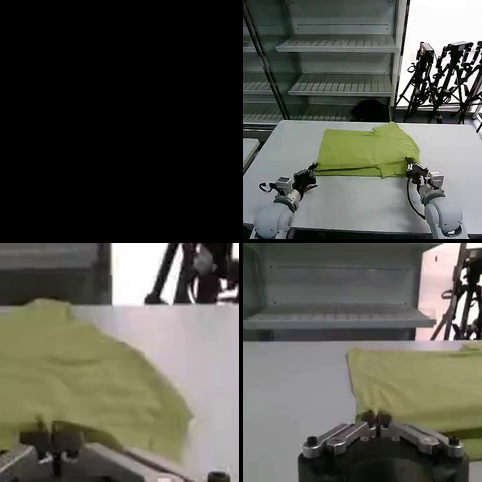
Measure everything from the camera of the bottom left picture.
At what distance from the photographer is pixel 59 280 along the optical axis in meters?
1.337

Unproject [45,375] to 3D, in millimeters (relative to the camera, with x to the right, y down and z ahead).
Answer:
(-62, 10, 379)

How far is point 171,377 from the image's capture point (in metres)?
0.377

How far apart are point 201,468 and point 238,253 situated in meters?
1.004

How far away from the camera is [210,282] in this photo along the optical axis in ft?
3.463

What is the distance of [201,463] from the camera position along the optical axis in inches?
11.41

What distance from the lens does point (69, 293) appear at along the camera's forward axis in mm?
1357

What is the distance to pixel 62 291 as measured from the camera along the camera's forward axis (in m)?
1.353

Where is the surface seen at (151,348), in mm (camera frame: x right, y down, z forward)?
(26, -13, 422)

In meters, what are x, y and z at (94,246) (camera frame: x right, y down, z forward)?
(-0.056, -0.246, 0.978)

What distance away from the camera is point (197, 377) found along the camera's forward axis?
0.378 meters

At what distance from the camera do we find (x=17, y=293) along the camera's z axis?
4.431 ft

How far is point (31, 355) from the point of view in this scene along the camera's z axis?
0.408 metres
